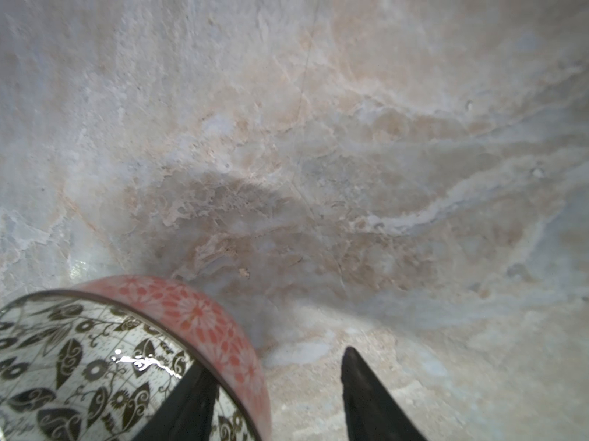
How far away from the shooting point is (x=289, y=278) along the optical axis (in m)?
0.12

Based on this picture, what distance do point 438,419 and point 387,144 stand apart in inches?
5.17

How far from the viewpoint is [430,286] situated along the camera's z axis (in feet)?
0.37

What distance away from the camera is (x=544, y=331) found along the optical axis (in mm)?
111

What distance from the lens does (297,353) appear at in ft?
0.43

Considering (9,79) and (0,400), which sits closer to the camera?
(0,400)

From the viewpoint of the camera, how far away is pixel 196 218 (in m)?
0.12

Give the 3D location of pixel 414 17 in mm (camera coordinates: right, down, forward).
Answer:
(42, -67, 90)

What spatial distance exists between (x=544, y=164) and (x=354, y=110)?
0.07 meters

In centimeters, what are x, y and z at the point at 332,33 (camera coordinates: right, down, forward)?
(1.4, -6.6, 9.5)

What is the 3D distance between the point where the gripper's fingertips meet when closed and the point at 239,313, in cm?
4.5

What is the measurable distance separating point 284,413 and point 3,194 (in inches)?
8.00

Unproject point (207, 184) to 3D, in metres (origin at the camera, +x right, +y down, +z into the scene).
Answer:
(-0.042, -0.016, 0.116)

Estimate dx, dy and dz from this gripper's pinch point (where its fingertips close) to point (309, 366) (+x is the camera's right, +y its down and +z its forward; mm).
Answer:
(12, 22, 38)

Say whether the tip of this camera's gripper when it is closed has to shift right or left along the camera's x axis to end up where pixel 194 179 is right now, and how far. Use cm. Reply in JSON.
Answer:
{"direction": "left", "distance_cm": 4.4}

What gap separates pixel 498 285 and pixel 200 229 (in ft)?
0.45

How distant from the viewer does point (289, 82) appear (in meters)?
0.10

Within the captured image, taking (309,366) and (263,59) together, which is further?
(309,366)

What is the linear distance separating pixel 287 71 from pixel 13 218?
7.00 inches

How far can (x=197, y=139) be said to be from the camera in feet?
0.37

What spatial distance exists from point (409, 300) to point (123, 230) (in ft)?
0.49

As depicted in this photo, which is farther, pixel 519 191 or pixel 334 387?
pixel 334 387

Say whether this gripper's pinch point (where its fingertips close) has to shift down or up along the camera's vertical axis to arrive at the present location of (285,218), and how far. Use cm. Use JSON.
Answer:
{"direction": "up", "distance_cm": 5.2}

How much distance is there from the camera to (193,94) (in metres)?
0.11

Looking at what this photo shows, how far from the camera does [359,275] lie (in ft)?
0.38
